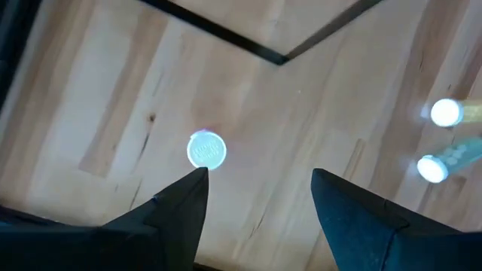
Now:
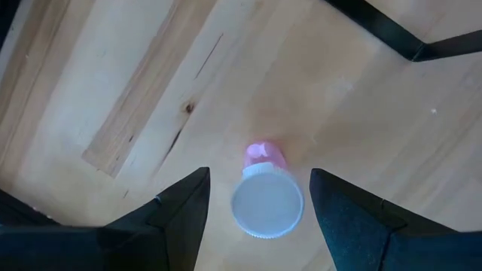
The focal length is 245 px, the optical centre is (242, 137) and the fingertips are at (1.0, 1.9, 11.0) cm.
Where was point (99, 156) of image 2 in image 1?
[92, 164]
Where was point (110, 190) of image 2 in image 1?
[104, 188]
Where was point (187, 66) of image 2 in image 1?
[146, 91]
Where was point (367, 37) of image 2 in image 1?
[252, 57]
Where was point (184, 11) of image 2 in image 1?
[137, 57]
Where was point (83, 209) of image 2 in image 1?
[84, 209]
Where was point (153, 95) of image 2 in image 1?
[125, 114]
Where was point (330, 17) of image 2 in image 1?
[229, 50]
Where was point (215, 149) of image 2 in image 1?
[173, 143]
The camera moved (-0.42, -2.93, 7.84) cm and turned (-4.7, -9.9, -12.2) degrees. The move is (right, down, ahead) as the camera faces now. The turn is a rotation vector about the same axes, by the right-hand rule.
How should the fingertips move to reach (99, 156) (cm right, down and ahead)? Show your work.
Match in image 1: (92, 164)
Lens distortion: small
Corrected for the turn = (92, 164) rotated by (4.7, 9.9, 12.2) degrees = (145, 117)
Shift in x = 145 - 99 = 46 px
Pixels from centre = 145 - 242 = -97 px
Depth = (focal length × move right - pixels from centre × move ahead) / shift = (245 × (-0.42) - (-97) × 7.84) / 46 = (-102.9 - (-760.48)) / 46 = 657.58 / 46 = 14.3 cm
Right of the camera ≈ -8.5 cm
Down from the camera ≈ 1.1 cm
Offset = (right, down, depth) - fingertips = (-8.5, 1.1, 14.3) - (1.0, 1.9, 11.0) = (-9.5, -0.8, 3.3) cm
If I closed now, would that point be between the fingertips? no
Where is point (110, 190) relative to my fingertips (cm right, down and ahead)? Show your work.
Match in image 1: (104, 188)
Lens distortion: small
Corrected for the turn = (104, 188) rotated by (4.7, 9.9, 12.2) degrees = (151, 141)
Shift in y = 141 - 190 = -49 px
Pixels from centre = 141 - 137 = 4 px
Depth = (focal length × move down - pixels from centre × move ahead) / shift = (245 × (-2.93) - 4 × 7.84) / (-49) = (-717.85 - 31.36) / (-49) = -749.21 / (-49) = 15.3 cm
Right of the camera = (x - centre x) × depth / focal length = (110 - 242) × 15.3 / 245 = -8.2 cm
Down from the camera = (y - centre y) × depth / focal length = (190 - 137) × 15.3 / 245 = 3.3 cm
Offset = (right, down, depth) - fingertips = (-8.2, 3.3, 15.3) - (1.0, 1.9, 11.0) = (-9.2, 1.4, 4.3) cm
If I closed now, would that point be between the fingertips? no
